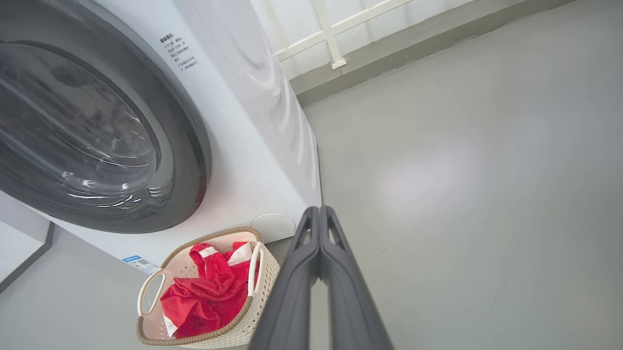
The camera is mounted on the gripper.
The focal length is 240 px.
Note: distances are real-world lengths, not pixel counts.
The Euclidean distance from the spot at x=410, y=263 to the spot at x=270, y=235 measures 352mm.
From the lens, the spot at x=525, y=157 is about 566mm away.
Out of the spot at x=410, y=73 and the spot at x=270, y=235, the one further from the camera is the spot at x=410, y=73.
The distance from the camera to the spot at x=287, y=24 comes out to 1195mm.
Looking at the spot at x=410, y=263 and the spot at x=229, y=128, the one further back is the spot at x=410, y=263.
